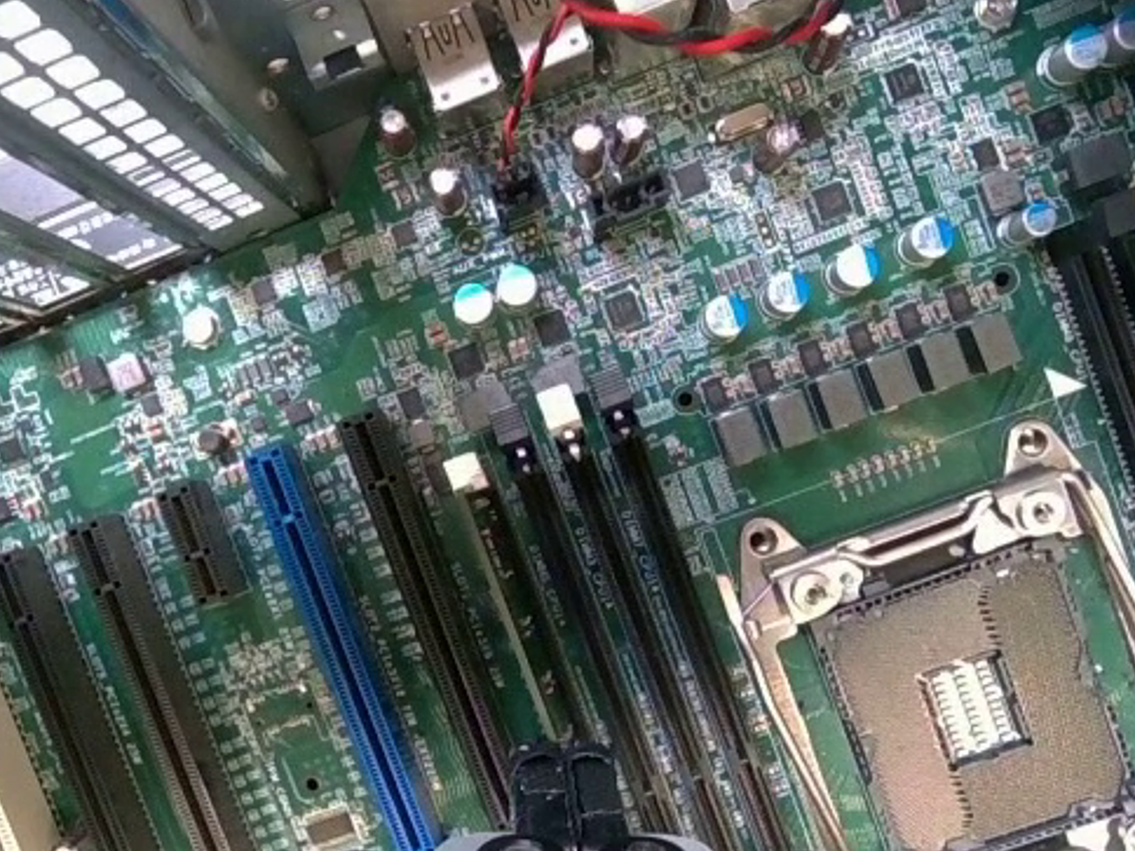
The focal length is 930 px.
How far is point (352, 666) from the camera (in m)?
0.189
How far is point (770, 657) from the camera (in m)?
0.188
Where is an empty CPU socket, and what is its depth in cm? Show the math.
Pixel: (946, 711)
Edge pixels: (929, 580), (1014, 834)
Span in pixels = √((1014 - 929)² + (834 - 580)²) = 268 px
True span ≈ 5.5 cm
Distance from the camera = focal length · true span / span in pixels = 930 · 5.5 / 268 = 19.1 cm
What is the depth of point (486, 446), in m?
0.187
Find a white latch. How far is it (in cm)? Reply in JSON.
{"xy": [465, 474], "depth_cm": 17.0}
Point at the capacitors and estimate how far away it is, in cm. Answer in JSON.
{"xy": [517, 287], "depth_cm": 17.9}
